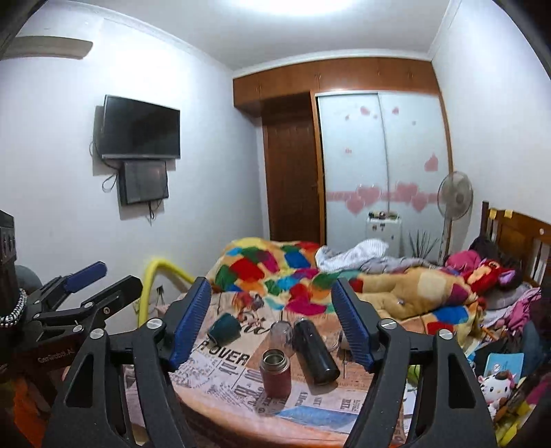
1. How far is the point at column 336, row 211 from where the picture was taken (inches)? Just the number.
89.6
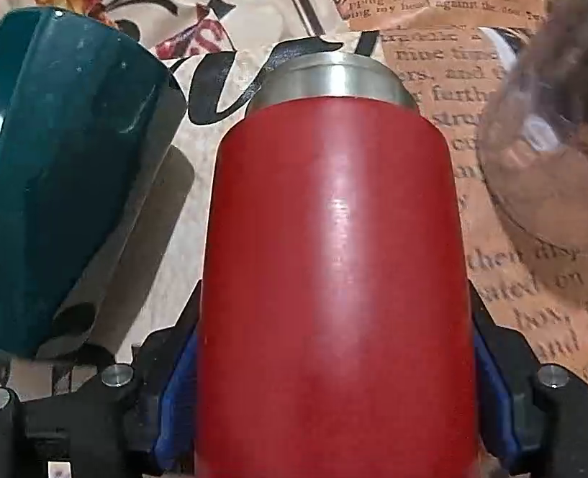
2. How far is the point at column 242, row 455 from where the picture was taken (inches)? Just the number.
2.8
